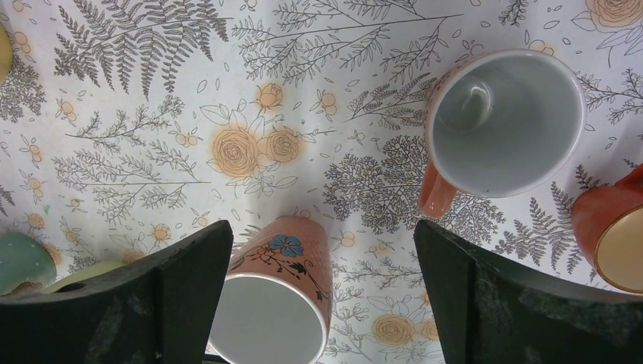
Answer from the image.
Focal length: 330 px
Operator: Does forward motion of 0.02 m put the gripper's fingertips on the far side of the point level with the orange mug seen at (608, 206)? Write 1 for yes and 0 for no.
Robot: 0
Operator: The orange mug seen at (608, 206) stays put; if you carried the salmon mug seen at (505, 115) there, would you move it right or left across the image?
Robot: right
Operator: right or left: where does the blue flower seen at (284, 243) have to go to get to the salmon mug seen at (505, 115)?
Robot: right
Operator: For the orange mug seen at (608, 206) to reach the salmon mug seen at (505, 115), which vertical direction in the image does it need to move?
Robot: up
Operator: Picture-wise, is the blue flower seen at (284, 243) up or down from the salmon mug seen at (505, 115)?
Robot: down
